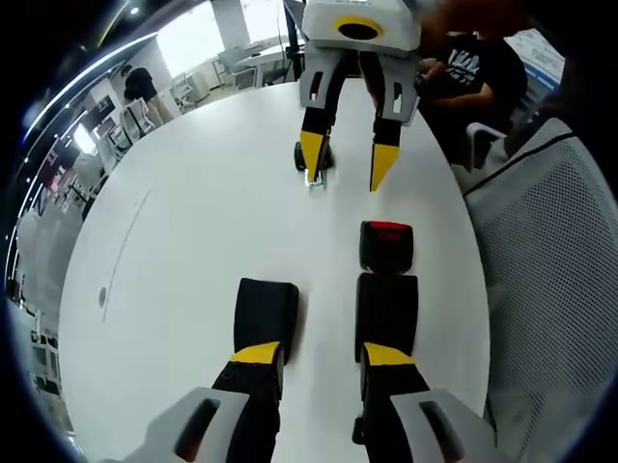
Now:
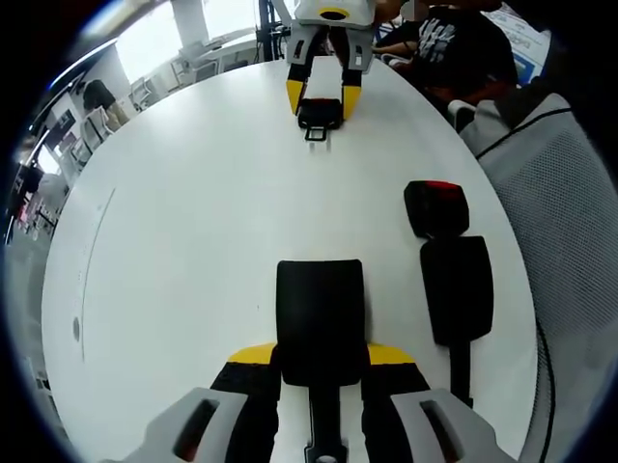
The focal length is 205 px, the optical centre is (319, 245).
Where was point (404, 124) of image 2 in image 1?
hidden
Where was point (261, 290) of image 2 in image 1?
hidden
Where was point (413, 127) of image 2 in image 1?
[403, 159]
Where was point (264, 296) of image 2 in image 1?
hidden
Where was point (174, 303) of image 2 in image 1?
[183, 285]
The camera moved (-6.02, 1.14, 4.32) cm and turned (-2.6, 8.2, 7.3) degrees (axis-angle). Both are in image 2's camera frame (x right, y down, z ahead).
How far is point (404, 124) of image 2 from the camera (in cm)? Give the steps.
In image 1: hidden, so can't triangulate
Depth by eye ≈ 22.1 cm
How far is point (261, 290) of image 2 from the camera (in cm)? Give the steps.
In image 1: hidden, so can't triangulate
Depth by eye ≈ 14.4 cm
